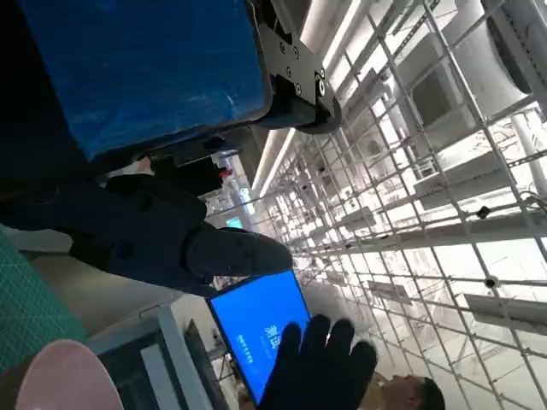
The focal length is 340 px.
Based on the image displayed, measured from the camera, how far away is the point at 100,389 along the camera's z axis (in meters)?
0.35

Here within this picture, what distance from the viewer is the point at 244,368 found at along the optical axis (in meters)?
1.21

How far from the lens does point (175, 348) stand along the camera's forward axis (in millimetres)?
1005

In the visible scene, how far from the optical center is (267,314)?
4.082 ft

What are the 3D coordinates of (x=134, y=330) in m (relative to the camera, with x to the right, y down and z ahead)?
(-0.414, 0.370, 1.001)

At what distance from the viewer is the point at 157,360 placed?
0.99 meters

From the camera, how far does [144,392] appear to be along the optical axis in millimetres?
978

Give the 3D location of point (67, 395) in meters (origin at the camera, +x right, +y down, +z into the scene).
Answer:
(-0.203, 0.187, 0.328)

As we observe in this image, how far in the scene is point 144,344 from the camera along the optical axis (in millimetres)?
992

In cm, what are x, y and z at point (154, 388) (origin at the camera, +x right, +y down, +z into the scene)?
(-34.8, 53.5, 98.0)

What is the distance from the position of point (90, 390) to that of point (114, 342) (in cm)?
72.1

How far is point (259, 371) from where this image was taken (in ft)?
4.00

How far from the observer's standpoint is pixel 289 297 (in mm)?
1271
